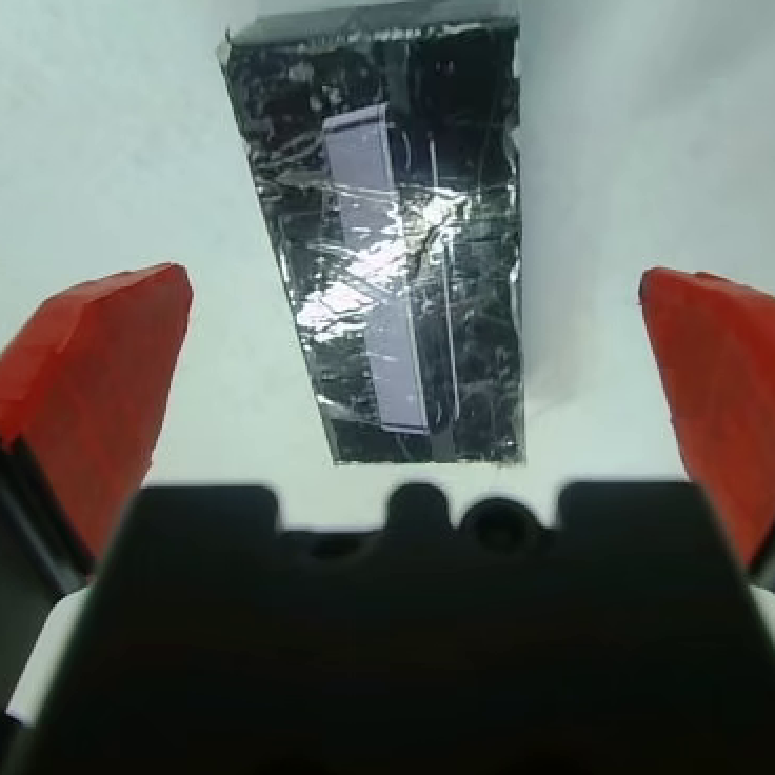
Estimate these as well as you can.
1. Would the lid at pixel (392, 279) go between two walls 10 centimetres apart? Answer yes or no.
Yes
2. camera to the lid at pixel (392, 279) distance pls
Measure in cm.
15
3. The length of the lid at pixel (392, 279) is what (cm)?
12
